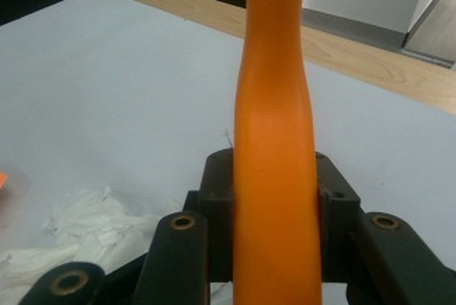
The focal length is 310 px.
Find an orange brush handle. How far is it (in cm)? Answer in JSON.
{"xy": [277, 271], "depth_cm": 7.2}
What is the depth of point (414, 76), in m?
0.31
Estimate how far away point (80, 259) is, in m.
0.15
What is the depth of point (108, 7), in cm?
41.6
